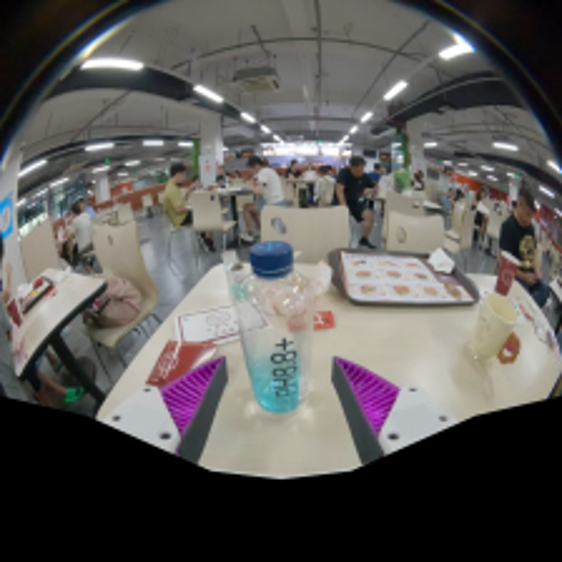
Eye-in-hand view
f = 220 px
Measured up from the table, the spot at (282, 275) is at 18.5 centimeters.
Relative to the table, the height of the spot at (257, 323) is 15.1 centimeters.
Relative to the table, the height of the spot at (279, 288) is 17.7 centimeters.
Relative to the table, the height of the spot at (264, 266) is 19.3 centimeters.
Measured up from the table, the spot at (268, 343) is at 13.2 centimeters.
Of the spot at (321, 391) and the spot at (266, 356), the spot at (266, 356) is higher.
